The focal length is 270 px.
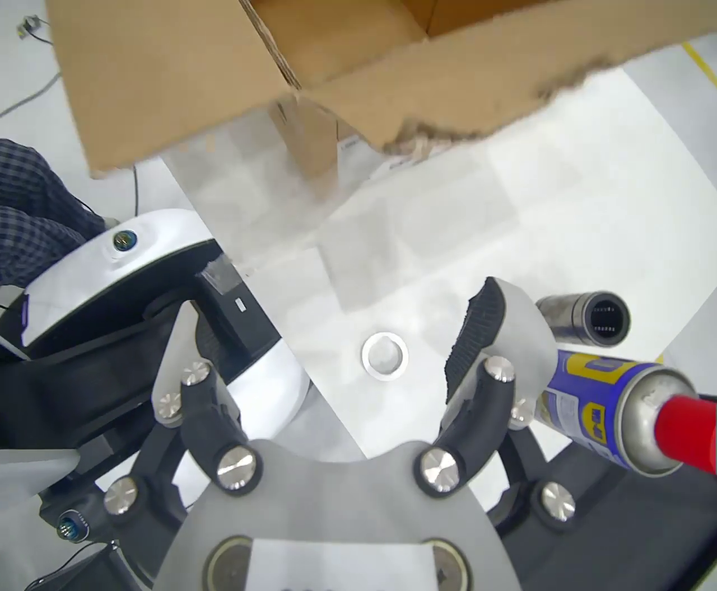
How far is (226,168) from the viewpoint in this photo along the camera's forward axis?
318 millimetres

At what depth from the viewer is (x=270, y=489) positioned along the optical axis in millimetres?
55

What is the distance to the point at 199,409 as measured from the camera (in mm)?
73

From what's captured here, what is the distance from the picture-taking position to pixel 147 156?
14.3 centimetres

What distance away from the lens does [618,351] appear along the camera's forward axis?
28.7 cm

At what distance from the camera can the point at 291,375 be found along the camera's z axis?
575 mm

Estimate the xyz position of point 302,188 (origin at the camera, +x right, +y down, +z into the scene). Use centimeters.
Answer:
(-5.1, -11.6, 31.4)

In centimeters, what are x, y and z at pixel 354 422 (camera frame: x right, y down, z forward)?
(1.0, 14.7, 28.7)

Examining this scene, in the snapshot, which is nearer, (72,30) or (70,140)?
(72,30)

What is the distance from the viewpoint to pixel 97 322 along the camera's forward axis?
56.8cm

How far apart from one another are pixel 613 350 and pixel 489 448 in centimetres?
36.0

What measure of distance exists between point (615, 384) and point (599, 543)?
0.628 metres

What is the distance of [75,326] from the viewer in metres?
0.543

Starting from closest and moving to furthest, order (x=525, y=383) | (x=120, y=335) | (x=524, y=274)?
1. (x=525, y=383)
2. (x=524, y=274)
3. (x=120, y=335)

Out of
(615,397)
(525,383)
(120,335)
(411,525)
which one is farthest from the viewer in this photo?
(120,335)

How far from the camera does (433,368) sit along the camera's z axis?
29.0cm

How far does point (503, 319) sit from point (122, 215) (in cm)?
125.8

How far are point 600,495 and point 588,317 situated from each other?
52.6cm

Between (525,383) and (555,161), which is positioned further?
(555,161)

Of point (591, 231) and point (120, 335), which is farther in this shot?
point (120, 335)

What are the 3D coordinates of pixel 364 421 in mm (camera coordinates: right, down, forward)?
(21, 146, 287)

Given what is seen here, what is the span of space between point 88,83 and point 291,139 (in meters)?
0.162

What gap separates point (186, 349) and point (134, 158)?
12.2cm
